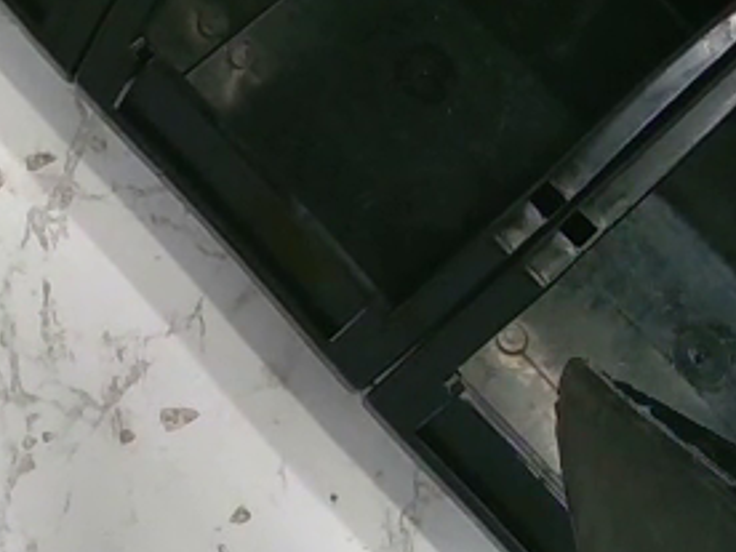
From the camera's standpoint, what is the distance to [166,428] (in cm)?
30.3

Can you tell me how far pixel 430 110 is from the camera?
0.335m

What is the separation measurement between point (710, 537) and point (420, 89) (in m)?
0.248

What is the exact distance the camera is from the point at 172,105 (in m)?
0.283

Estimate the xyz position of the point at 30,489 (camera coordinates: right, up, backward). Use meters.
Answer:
(-0.097, -0.061, -0.293)

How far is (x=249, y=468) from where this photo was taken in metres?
0.303

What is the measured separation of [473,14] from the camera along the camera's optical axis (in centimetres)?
34.4

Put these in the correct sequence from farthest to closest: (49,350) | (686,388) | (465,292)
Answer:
(686,388) > (49,350) > (465,292)

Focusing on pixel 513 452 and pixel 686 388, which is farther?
pixel 686 388

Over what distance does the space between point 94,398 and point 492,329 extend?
4.78 inches

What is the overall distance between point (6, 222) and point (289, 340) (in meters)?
0.093

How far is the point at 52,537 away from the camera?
0.291 meters

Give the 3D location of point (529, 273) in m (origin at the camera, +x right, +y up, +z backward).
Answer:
(0.037, 0.001, -0.246)

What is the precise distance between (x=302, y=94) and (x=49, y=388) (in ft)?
0.391

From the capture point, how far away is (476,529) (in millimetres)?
309

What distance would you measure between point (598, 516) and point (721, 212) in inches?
8.91

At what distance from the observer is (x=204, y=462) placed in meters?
0.302

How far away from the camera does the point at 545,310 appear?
0.324m

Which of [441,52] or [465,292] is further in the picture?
[441,52]

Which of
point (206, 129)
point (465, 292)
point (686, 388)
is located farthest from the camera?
point (686, 388)

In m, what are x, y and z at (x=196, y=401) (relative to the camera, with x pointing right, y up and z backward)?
(-0.051, -0.037, -0.305)

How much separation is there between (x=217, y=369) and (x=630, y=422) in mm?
199

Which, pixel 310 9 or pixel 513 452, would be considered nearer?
pixel 513 452
